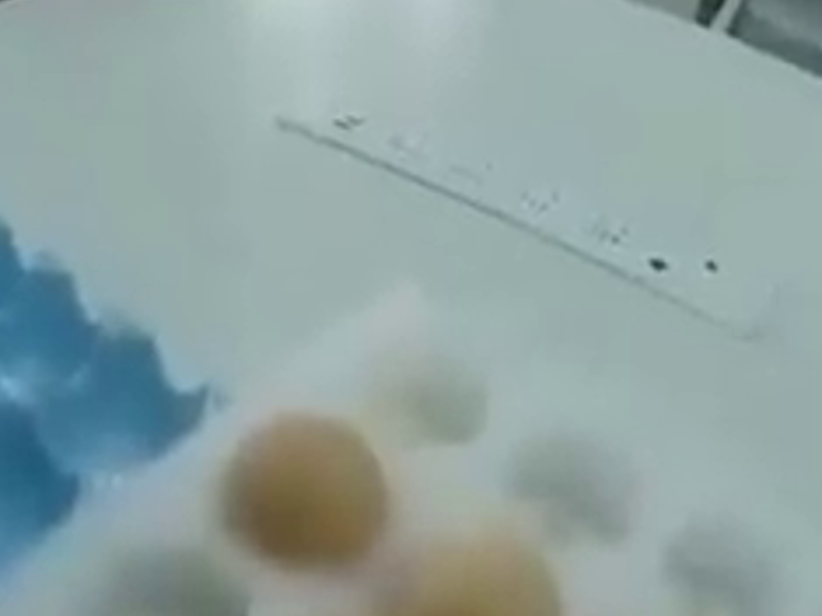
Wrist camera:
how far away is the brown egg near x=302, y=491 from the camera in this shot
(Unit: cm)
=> 17.7 centimeters.
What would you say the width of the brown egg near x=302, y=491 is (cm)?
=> Around 4.1 centimeters across.
